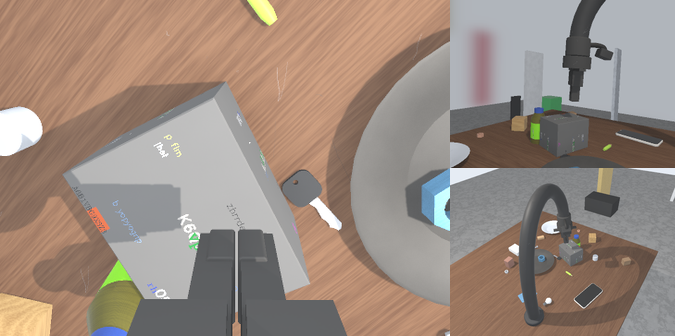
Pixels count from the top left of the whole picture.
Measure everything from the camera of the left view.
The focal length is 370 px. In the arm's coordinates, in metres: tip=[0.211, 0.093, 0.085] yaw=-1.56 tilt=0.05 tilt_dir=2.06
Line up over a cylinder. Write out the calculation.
Cylinder: at (15, 130)
Going straight down, the gripper lands at: (240, 199)
Error right in the image ~ -0.160 m
Error up in the image ~ 0.023 m
Image right, in the arm's axes = (cos(yaw), sin(yaw)) = (cos(-1.56), sin(-1.56)) = (0.011, -1.000)
Image up, in the arm's axes = (-sin(yaw), cos(yaw)) = (1.000, 0.011)
Move = error right * image right + error up * image up = -0.160 * (0.011, -1.000) + 0.023 * (1.000, 0.011) = (0.021, 0.160) m
New position = tip + move = (0.211, 0.093) + (0.021, 0.160) = (0.232, 0.253) m
Length of the move = sqrt(0.021**2 + 0.160**2) = 0.161 m
Lined up already (within 0.02 m)? 0.161 >= 0.02, so no
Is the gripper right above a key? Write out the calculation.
Key: at (308, 195)
Going straight down, the gripper lands at: (240, 199)
Error right in the image ~ 0.049 m
Error up in the image ~ -0.033 m
Image right, in the arm's axes = (cos(yaw), sin(yaw)) = (cos(-1.56), sin(-1.56)) = (0.011, -1.000)
Image up, in the arm's axes = (-sin(yaw), cos(yaw)) = (1.000, 0.011)
Move = error right * image right + error up * image up = 0.049 * (0.011, -1.000) + (-0.033) * (1.000, 0.011) = (-0.032, -0.049) m
New position = tip + move = (0.211, 0.093) + (-0.032, -0.049) = (0.179, 0.044) m
Length of the move = sqrt((-0.032)**2 + (-0.049)**2) = 0.059 m
Lined up (within 0.02 m)? 0.059 >= 0.02, so no
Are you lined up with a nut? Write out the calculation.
Nut: at (438, 199)
Going straight down, the gripper lands at: (240, 199)
Error right in the image ~ 0.135 m
Error up in the image ~ -0.024 m
Image right, in the arm's axes = (cos(yaw), sin(yaw)) = (cos(-1.56), sin(-1.56)) = (0.011, -1.000)
Image up, in the arm's axes = (-sin(yaw), cos(yaw)) = (1.000, 0.011)
Move = error right * image right + error up * image up = 0.135 * (0.011, -1.000) + (-0.024) * (1.000, 0.011) = (-0.023, -0.135) m
New position = tip + move = (0.211, 0.093) + (-0.023, -0.135) = (0.188, -0.042) m
Length of the move = sqrt((-0.023)**2 + (-0.135)**2) = 0.137 m
Lined up (within 0.02 m)? 0.137 >= 0.02, so no
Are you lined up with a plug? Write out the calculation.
Plug: at (257, 1)
Going straight down, the gripper lands at: (240, 199)
Error right in the image ~ 0.008 m
Error up in the image ~ 0.106 m
Image right, in the arm's axes = (cos(yaw), sin(yaw)) = (cos(-1.56), sin(-1.56)) = (0.011, -1.000)
Image up, in the arm's axes = (-sin(yaw), cos(yaw)) = (1.000, 0.011)
Move = error right * image right + error up * image up = 0.008 * (0.011, -1.000) + 0.106 * (1.000, 0.011) = (0.106, -0.007) m
New position = tip + move = (0.211, 0.093) + (0.106, -0.007) = (0.317, 0.086) m
Length of the move = sqrt(0.106**2 + (-0.007)**2) = 0.106 m
Lined up (within 0.02 m)? 0.106 >= 0.02, so no
